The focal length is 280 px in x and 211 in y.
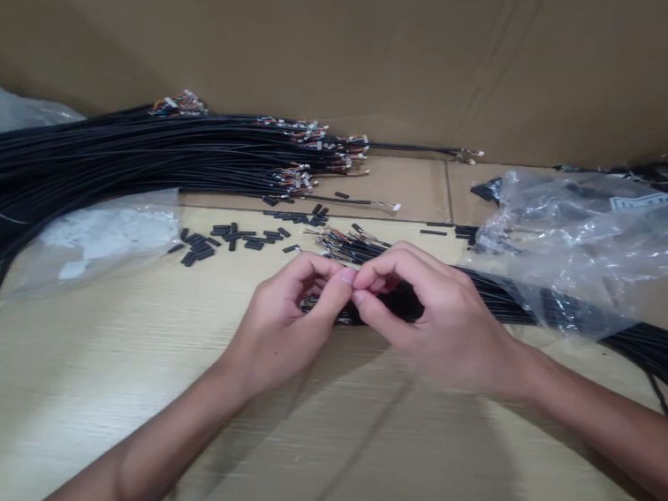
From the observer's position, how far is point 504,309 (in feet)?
0.934

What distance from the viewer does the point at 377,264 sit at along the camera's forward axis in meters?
0.201

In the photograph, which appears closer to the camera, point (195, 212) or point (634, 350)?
point (634, 350)

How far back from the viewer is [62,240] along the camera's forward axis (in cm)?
38.7

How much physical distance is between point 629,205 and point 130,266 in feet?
1.816

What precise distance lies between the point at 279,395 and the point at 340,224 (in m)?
0.261

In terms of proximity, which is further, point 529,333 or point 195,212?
point 195,212

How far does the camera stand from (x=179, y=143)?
372 mm

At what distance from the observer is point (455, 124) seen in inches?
15.11

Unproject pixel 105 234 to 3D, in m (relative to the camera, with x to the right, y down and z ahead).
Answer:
(-0.289, -0.027, 0.381)

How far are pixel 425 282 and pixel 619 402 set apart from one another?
0.539ft

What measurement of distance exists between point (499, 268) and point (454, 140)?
0.869ft

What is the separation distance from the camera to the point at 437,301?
6.71 inches

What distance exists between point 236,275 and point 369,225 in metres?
0.187

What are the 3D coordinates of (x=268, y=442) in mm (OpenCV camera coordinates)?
(-54, 215, 240)

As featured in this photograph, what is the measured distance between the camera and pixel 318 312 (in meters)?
0.198

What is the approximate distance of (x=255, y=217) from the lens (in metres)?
0.393

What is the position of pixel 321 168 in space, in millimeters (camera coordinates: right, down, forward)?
(-17, -162, 419)

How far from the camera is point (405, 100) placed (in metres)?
0.360

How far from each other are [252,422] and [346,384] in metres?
0.090

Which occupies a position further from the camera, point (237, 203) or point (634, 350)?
point (237, 203)
